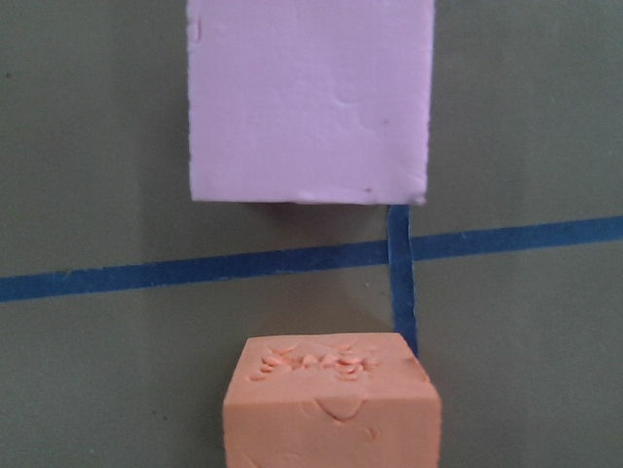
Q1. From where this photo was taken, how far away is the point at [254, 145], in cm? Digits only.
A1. 11.7

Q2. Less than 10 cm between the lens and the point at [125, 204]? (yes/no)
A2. no

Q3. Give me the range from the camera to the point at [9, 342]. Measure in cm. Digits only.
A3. 18.1

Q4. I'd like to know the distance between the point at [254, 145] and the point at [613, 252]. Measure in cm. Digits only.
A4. 15.8

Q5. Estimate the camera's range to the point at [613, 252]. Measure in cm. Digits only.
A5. 18.6

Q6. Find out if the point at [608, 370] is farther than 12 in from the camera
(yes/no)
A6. no

